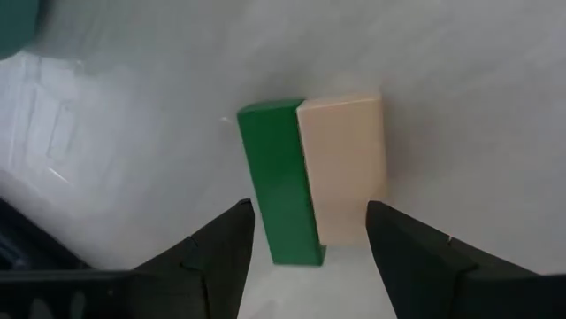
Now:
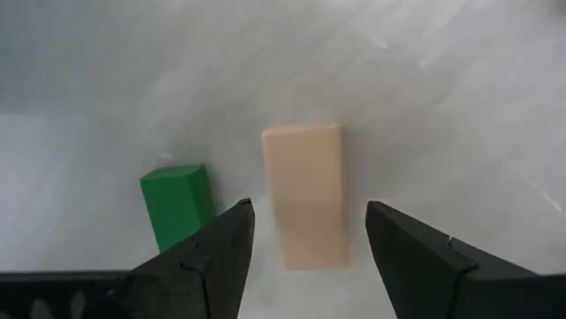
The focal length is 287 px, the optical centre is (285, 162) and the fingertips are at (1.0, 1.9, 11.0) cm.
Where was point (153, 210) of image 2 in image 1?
[249, 147]
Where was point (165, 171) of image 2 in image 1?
[263, 104]
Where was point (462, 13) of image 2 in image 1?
out of view
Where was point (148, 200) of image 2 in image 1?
[244, 137]
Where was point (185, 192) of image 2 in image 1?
[284, 128]
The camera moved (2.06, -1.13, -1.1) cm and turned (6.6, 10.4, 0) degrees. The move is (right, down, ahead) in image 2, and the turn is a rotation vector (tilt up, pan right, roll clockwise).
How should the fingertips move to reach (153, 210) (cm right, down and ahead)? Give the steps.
Match in image 1: (249, 147)
Lens distortion: small
With the camera's turn undone = (249, 147) rotated by (-6.6, -10.4, 0) degrees = (194, 180)
Disparity in x = 194 - 153 = 41 px
Pixels from centre = 194 - 285 = -91 px
Depth = (focal length × move right - pixels from centre × move ahead) / disparity = (287 × 2.06 - (-91) × (-1.1)) / 41 = (591.22 - 100.1) / 41 = 491.12 / 41 = 12.0 cm
Right of the camera = (x - centre x) × depth / focal length = (153 - 285) × 12.0 / 287 = -5.5 cm
Down from the camera = (y - centre y) × depth / focal length = (210 - 162) × 12.0 / 287 = 2.0 cm
Offset = (right, down, depth) - fingertips = (-5.5, 2.0, 12.0) - (1.0, 1.9, 11.0) = (-6.5, 0.1, 1.0) cm
Between the fingers? no
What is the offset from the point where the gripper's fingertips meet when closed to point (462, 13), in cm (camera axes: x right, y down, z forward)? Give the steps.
Match in image 1: out of view, so can't triangulate
Estimated depth ≈ 10.5 cm
Right of the camera = (x - centre x) × depth / focal length = (462 - 285) × 10.5 / 287 = 6.5 cm
Down from the camera = (y - centre y) × depth / focal length = (13 - 162) × 10.5 / 287 = -5.5 cm
Offset = (right, down, depth) - fingertips = (6.5, -5.5, 10.5) - (1.0, 1.9, 11.0) = (5.5, -7.4, -0.5) cm
Between the fingers? no
